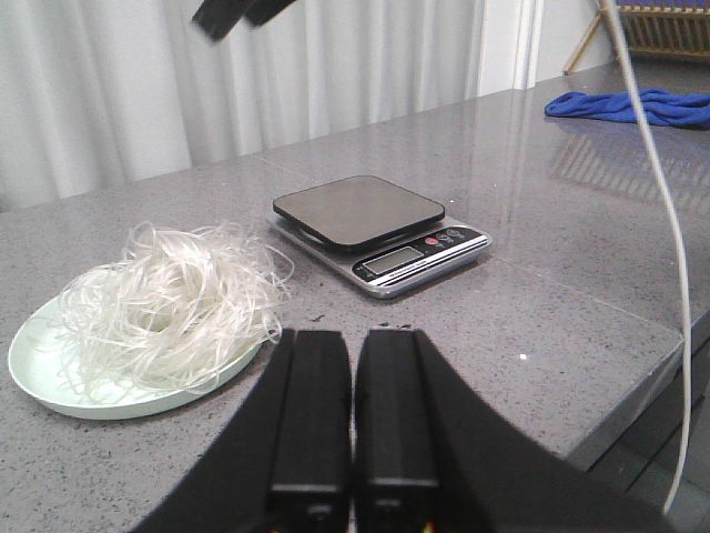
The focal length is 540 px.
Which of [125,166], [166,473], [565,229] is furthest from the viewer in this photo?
[125,166]

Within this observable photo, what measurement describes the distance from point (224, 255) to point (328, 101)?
594 millimetres

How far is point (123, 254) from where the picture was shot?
1.800 feet

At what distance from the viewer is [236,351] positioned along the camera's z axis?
1.201 feet

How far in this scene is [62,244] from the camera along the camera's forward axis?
0.588 m

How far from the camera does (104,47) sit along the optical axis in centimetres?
72.4

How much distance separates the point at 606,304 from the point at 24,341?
1.478 ft

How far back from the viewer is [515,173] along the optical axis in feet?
2.388

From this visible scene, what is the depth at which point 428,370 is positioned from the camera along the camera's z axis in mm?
96

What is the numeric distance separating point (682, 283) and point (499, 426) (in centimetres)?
46.9

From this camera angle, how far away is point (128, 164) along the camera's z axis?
787 millimetres

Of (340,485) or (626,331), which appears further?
(626,331)

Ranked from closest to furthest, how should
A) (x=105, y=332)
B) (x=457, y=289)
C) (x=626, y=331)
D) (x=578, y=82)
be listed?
(x=105, y=332)
(x=626, y=331)
(x=457, y=289)
(x=578, y=82)

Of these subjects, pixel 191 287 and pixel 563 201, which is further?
pixel 563 201

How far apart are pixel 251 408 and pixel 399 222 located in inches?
17.27

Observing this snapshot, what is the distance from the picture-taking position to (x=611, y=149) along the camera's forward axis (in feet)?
2.643

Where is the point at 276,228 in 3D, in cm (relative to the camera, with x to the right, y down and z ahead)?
(-8.4, -1.5, 57.6)

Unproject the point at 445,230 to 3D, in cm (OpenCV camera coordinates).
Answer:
(8.7, -1.1, 52.9)

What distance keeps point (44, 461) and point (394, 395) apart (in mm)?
317

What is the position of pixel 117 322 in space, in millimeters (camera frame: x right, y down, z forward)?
(-161, 54, 369)

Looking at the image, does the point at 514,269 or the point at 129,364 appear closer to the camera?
the point at 129,364

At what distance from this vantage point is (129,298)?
14.79 inches

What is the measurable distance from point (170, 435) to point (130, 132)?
551mm
